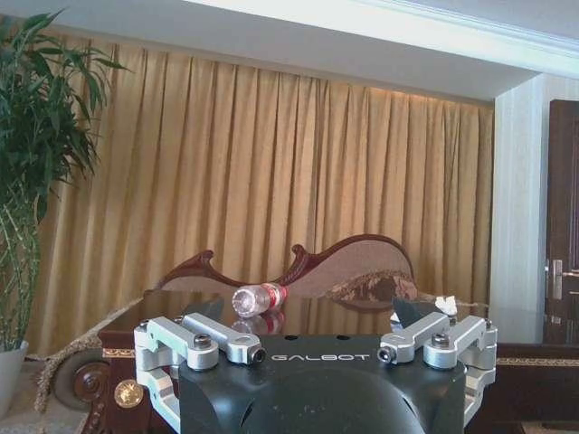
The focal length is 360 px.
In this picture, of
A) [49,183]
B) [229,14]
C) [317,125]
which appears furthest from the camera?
[317,125]

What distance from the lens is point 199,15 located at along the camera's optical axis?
6.893 ft

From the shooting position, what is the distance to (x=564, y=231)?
2.175 m

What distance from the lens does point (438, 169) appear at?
309.3cm

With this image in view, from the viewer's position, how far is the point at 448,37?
2.243 meters

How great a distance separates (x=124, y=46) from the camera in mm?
2623

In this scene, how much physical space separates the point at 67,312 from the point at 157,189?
3.461ft

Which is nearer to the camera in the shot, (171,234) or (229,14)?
(229,14)

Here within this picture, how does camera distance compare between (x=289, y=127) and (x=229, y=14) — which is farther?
(x=289, y=127)

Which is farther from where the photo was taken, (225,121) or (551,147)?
(225,121)

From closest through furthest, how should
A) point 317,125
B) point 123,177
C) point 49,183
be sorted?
point 49,183 < point 123,177 < point 317,125

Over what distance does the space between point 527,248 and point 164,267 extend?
2544 millimetres

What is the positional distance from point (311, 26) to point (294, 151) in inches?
37.58

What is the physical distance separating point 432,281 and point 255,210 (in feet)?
5.273

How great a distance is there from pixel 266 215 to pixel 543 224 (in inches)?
74.41

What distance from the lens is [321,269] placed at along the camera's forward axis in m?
2.266

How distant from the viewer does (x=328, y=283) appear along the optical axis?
2211 mm

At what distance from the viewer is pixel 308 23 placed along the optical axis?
2080mm

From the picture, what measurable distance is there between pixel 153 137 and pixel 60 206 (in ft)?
2.632

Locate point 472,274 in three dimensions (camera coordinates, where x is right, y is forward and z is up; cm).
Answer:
(160.0, 311.8, -46.6)

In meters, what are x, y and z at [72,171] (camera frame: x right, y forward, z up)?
(-1.549, 2.507, 0.357)

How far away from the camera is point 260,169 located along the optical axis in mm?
2783

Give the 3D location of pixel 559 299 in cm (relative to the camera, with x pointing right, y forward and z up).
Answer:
(163.6, 214.8, -47.7)
